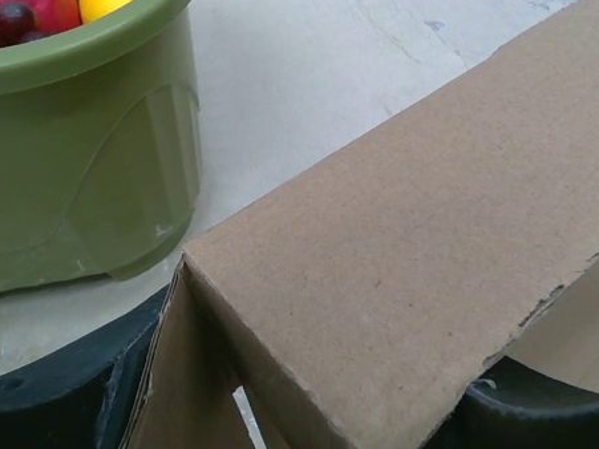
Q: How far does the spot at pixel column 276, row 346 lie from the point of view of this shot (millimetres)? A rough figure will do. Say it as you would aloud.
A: Eighty-one millimetres
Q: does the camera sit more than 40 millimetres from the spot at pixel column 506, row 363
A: Yes
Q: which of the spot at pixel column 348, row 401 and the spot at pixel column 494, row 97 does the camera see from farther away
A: The spot at pixel column 494, row 97
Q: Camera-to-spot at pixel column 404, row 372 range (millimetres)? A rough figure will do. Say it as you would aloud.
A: Seventy-six millimetres
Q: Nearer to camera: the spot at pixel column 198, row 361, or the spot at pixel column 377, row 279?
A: The spot at pixel column 377, row 279
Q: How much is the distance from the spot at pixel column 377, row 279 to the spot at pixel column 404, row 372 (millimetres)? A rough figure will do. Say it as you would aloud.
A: Sixteen millimetres
